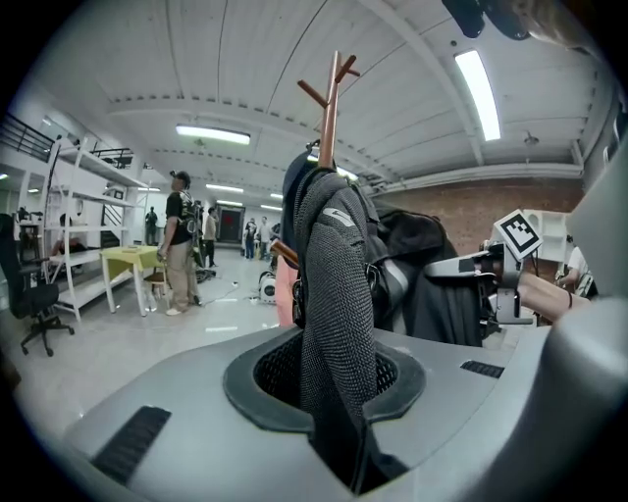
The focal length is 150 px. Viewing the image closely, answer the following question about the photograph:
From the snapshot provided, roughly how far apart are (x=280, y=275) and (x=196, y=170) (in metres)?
4.942

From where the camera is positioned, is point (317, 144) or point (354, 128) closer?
point (317, 144)

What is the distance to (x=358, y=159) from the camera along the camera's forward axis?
2.686 meters

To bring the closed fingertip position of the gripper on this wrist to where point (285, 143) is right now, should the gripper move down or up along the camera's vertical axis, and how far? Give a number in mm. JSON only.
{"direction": "up", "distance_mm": 2240}

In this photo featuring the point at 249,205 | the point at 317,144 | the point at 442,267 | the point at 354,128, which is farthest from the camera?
the point at 249,205

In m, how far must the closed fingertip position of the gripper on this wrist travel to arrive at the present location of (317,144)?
0.364

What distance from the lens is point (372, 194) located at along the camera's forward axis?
3.907 meters

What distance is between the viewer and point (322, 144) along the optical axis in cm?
28.5

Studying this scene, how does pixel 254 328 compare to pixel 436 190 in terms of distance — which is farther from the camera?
pixel 436 190

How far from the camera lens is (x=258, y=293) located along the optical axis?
2516 mm

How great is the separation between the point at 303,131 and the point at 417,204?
9.551ft

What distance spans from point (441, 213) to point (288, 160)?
369.1cm

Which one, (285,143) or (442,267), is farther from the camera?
(285,143)

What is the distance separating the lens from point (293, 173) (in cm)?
31.2

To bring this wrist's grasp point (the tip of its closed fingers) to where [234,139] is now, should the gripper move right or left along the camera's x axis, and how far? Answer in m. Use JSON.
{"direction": "left", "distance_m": 1.344}

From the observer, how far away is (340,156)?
2.755 metres

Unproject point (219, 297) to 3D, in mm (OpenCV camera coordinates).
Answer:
(-1596, 768, 2122)

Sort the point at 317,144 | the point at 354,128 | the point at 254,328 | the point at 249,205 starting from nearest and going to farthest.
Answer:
the point at 317,144
the point at 254,328
the point at 354,128
the point at 249,205

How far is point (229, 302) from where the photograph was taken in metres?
2.038

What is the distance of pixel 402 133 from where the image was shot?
6.050 ft

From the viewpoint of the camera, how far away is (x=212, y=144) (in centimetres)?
246.3

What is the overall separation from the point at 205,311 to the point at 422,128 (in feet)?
13.579

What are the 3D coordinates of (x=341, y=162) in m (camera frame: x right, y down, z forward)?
(0.560, -1.975, 2.988)

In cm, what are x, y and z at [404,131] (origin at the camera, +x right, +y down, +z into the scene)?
(140.3, -190.4, 178.0)

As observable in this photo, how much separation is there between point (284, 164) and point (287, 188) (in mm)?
3890

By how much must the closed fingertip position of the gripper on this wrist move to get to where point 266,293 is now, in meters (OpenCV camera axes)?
(-0.822, 0.641, 2.175)

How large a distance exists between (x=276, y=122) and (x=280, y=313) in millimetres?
2644
